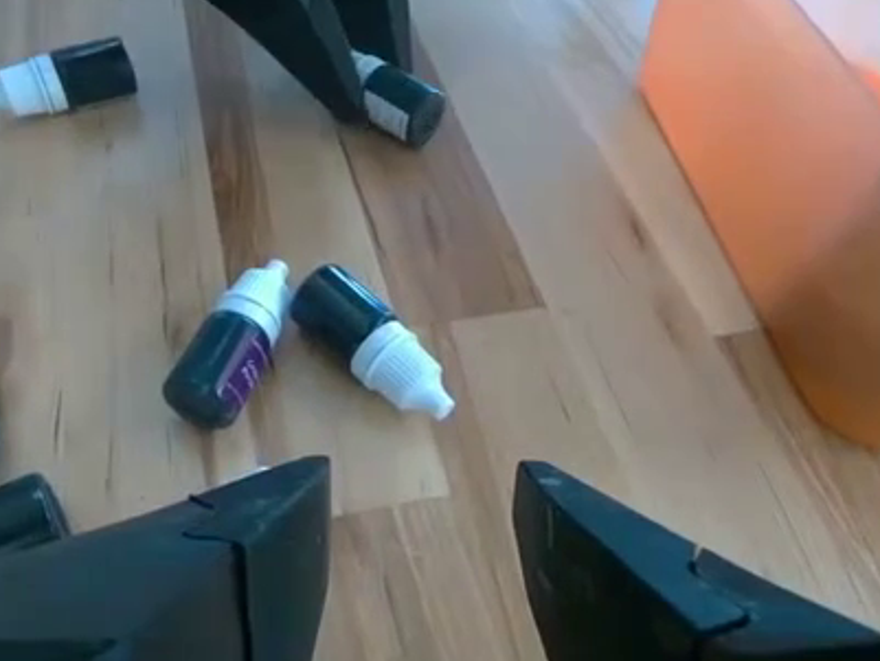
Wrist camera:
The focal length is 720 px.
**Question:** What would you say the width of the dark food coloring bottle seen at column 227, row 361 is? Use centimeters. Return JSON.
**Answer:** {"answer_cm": 1.9}

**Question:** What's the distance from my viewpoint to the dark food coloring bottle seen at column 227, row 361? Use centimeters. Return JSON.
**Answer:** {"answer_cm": 16.6}

